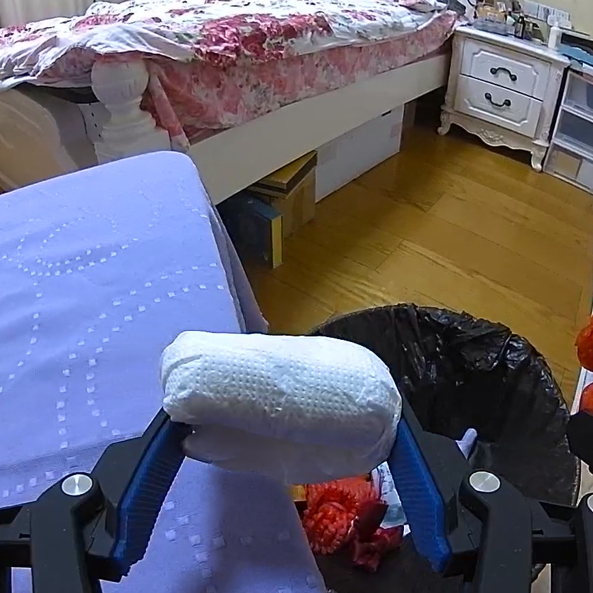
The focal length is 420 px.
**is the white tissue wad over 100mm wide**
No

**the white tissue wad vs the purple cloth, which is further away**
The purple cloth

